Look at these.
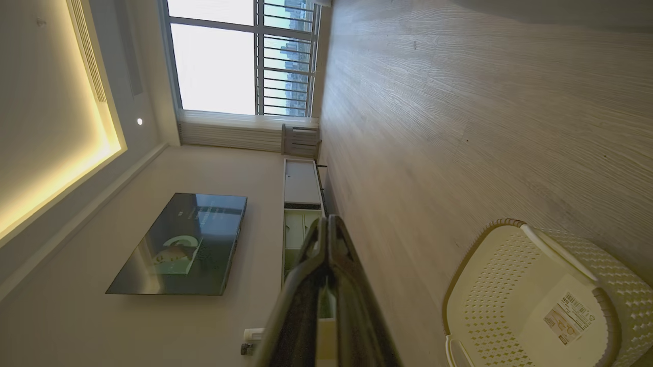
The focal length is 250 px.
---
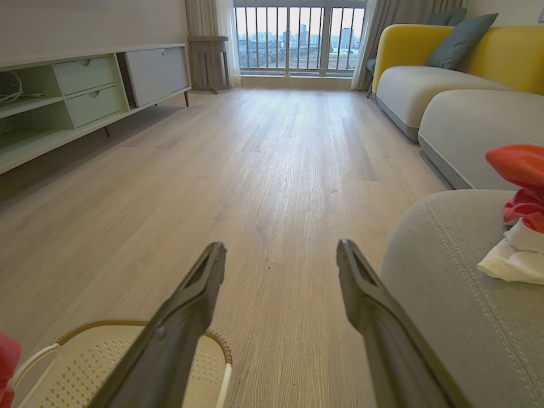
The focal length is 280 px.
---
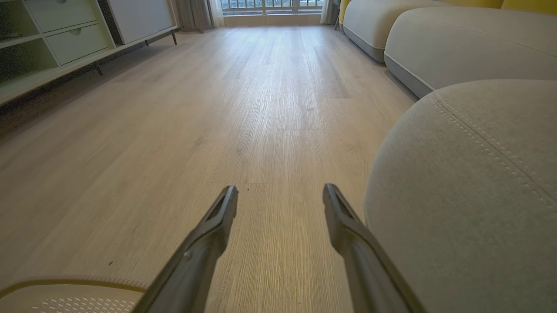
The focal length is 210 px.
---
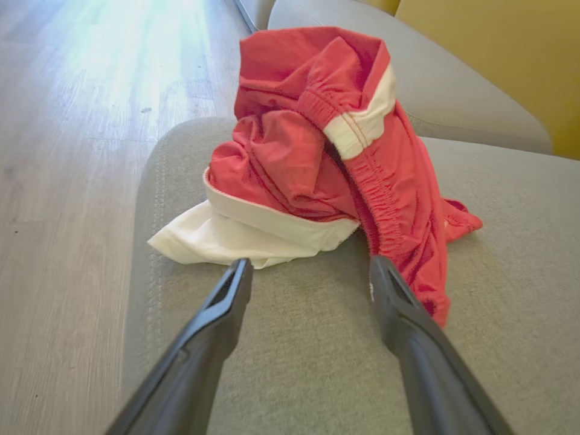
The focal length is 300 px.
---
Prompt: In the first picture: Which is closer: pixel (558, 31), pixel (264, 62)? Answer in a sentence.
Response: Out of pixel (558, 31) and pixel (264, 62), closest to the camera is pixel (558, 31).

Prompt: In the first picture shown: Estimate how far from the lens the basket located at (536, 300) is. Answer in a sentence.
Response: The basket located at (536, 300) appears at a camera distance of 0.47 m.

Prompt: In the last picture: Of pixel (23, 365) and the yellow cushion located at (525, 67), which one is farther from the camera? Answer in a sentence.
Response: As for the yellow cushion located at (525, 67) and pixel (23, 365), the farther away is the yellow cushion located at (525, 67).

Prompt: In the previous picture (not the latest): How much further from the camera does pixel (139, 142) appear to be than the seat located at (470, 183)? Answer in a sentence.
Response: From the camera, pixel (139, 142) is more distant than the seat located at (470, 183) by 0.65 m.

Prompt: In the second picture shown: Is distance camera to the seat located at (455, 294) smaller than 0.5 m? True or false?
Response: true

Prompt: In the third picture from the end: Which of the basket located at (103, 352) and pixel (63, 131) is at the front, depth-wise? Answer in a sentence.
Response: Of the basket located at (103, 352) and pixel (63, 131), the camera is closer to the basket located at (103, 352).

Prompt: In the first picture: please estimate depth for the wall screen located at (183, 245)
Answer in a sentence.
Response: In camera coordinates, the wall screen located at (183, 245) has a depth of 2.00 m.

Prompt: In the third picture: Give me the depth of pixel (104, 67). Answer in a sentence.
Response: The distance between the lens and pixel (104, 67) is 1.70 m.

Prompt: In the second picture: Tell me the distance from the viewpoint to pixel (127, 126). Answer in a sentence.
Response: In camera coordinates, pixel (127, 126) has a depth of 2.13 m.

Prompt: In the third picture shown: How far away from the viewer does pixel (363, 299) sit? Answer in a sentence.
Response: Pixel (363, 299) has a depth from the camera of 0.06 m.

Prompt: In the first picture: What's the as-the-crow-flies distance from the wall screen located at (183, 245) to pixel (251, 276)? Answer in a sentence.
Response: A straight line from the wall screen located at (183, 245) to pixel (251, 276) would be 0.61 m long.

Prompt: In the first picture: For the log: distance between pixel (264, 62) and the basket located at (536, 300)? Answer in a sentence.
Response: The basket located at (536, 300) lies at a distance from pixel (264, 62) of about 4.25 m.

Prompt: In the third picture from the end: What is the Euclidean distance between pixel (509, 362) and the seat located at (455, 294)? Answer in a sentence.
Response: The real-world distance between pixel (509, 362) and the seat located at (455, 294) is approximately 0.09 m.

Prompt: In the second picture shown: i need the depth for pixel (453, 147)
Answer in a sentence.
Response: The photo places pixel (453, 147) at a depth of 1.15 m.

